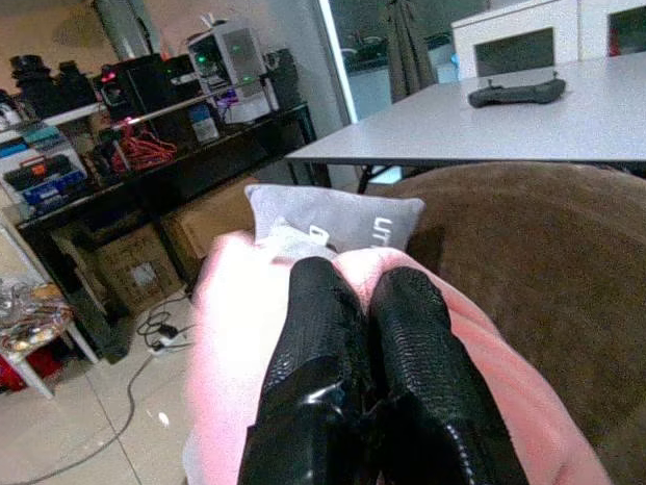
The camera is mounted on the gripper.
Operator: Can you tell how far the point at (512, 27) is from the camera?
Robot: 116.4 centimeters
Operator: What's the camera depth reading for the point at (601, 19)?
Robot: 100.4 centimeters
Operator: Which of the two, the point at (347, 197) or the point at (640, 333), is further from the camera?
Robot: The point at (347, 197)
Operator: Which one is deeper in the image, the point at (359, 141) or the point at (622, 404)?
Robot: The point at (359, 141)
